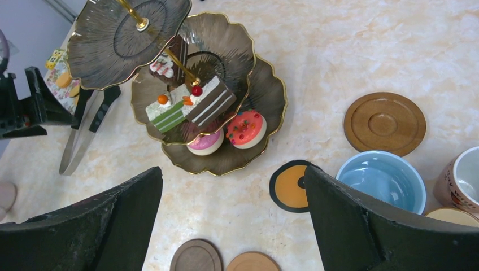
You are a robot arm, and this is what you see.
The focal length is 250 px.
Along the approach direction, how far is the patterned mug at (x=456, y=186) past the fingertips, in millimeters?
Answer:
roughly 40 mm
If we only count the gripper's forward direction, how far is the light blue mug at (x=376, y=172) from the fingertips, in millimeters?
Answer:
roughly 100 mm
how much further forward from fingertips to the brown coaster at (x=384, y=121)
Report lengths in millimeters.
Answer:
roughly 177 mm
Should the TCP slide left or right to align with the patterned mug at (x=456, y=186)?
Answer:
right
Is the brown coaster at (x=384, y=121) leftward or rightward of the gripper?
Answer:
right
The light blue mug at (x=376, y=172), left of the hand or right of it?
Answer:
right
